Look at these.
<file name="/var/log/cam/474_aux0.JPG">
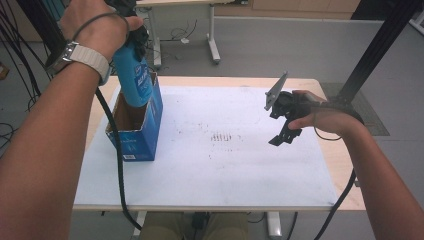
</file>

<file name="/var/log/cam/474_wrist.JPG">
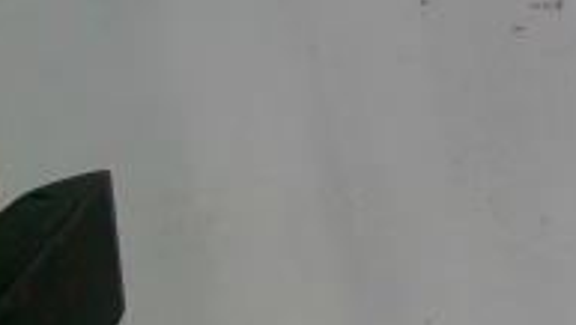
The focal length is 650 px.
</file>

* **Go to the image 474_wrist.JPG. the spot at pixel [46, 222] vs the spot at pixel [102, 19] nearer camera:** The spot at pixel [46, 222].
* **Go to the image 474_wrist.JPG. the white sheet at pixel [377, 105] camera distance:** 27.1 cm.
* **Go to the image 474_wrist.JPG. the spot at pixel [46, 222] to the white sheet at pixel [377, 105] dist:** 20.3 cm.
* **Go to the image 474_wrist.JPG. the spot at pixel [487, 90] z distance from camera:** 26.9 cm.
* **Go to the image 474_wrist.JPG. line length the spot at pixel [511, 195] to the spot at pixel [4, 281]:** 23.4 cm.
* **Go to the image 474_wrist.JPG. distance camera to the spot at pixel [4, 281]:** 7.0 cm.
